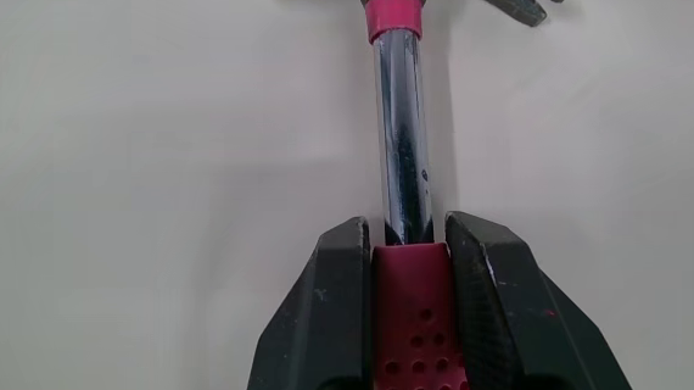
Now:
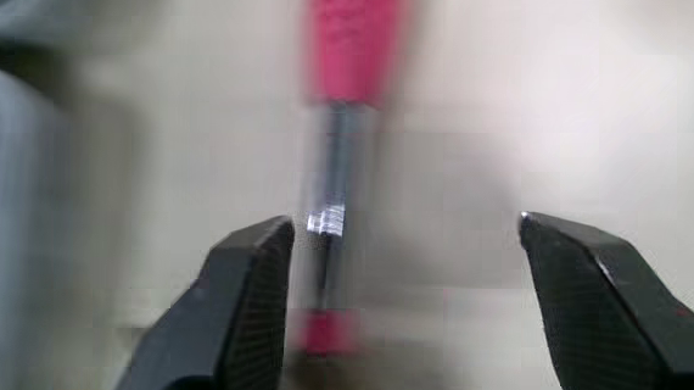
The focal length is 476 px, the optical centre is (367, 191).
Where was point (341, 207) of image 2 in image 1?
moved
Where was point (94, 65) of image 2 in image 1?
out of view
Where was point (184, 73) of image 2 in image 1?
out of view
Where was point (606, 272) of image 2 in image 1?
on the gripper
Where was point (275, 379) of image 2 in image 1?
on the gripper
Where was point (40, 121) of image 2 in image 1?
out of view
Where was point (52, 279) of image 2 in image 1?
out of view
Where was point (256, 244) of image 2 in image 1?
on the gripper
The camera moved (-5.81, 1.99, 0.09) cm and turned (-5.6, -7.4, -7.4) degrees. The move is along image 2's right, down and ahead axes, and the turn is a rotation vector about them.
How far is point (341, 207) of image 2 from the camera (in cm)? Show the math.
Same point in image 1: it moved, so can't triangulate
Depth ~ 10.5 cm
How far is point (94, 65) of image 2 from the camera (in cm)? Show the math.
Same point in image 1: out of view, so can't triangulate
Depth ~ 11.6 cm
